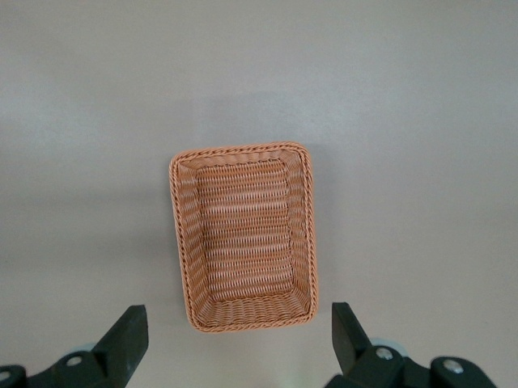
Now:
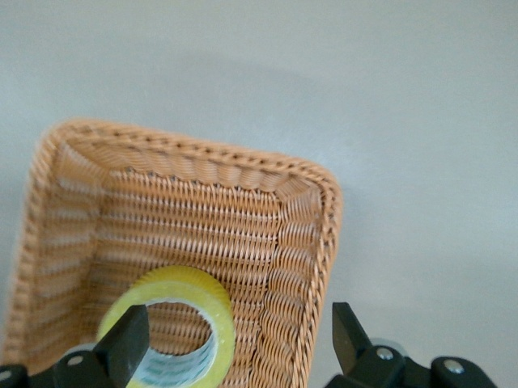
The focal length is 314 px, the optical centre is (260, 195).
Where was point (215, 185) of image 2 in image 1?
[248, 163]
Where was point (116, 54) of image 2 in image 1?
[183, 112]
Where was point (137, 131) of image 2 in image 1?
[208, 150]
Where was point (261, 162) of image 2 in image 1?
[266, 148]
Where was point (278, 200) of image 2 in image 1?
[282, 162]
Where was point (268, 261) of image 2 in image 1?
[285, 194]
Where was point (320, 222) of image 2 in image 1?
[302, 168]
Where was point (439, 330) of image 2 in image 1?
[389, 208]
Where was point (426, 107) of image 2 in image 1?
[352, 88]
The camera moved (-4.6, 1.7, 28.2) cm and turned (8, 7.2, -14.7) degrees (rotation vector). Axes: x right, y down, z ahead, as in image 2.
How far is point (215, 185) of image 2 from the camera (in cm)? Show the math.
Same point in image 1: (248, 163)
Lens distortion: small
With the camera's turn undone = (248, 163) rotated by (-8, -7.2, 14.7) degrees = (212, 199)
Parallax in y = 199 - 185 = 14 px
Pixels from centre = 199 - 195 = 4 px
Depth = (focal length * move down - pixels from centre * move ahead) / parallax = (314 * 1.7 - 4 * 28.2) / 14 = (533.8 - 112.8) / 14 = 421 / 14 = 30.1 cm
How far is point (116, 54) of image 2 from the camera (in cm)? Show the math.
Same point in image 1: (183, 112)
Lens distortion: small
With the camera's turn undone = (183, 112) rotated by (-8, -7.2, 14.7) degrees = (162, 133)
Parallax in y = 133 - 54 = 79 px
Pixels from centre = 133 - 195 = -62 px
Depth = (focal length * move down - pixels from centre * move ahead) / parallax = (314 * 1.7 - (-62) * 28.2) / 79 = (533.8 - (-1748.4)) / 79 = 2282.2 / 79 = 28.9 cm
